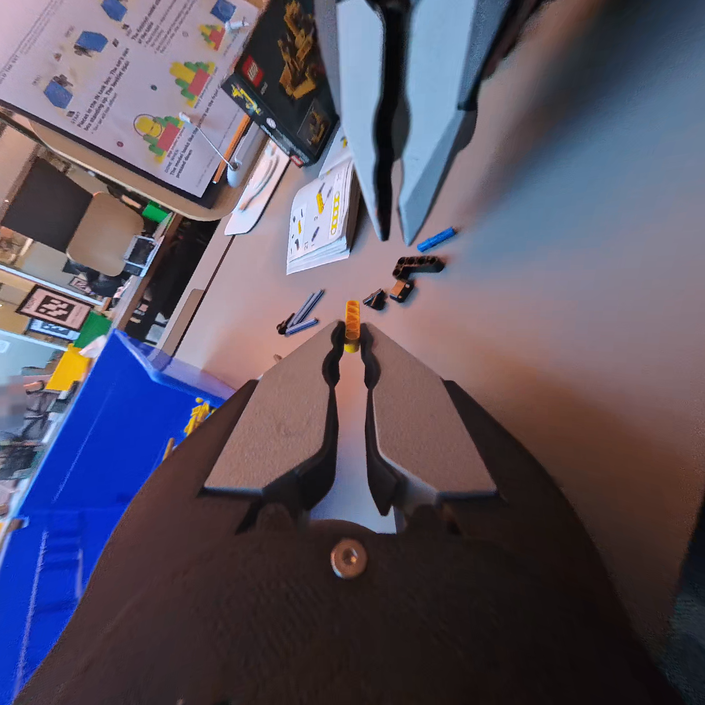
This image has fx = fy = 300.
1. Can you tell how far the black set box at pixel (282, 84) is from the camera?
13.3 in
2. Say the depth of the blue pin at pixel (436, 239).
7.2 in
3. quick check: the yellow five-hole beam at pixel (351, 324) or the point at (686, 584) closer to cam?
the point at (686, 584)
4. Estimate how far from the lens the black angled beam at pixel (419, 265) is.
7.1 in
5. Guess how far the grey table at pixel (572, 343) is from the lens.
4.7 in
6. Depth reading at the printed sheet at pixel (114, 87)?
13.9 in
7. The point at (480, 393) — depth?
5.3 in
